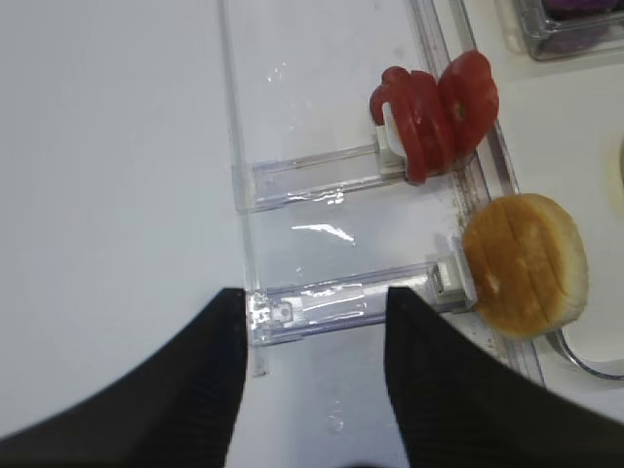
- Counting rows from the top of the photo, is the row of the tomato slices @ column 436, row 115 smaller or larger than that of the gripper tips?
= smaller
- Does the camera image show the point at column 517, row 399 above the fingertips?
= no
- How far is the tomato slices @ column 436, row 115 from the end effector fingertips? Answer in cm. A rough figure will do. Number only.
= 23
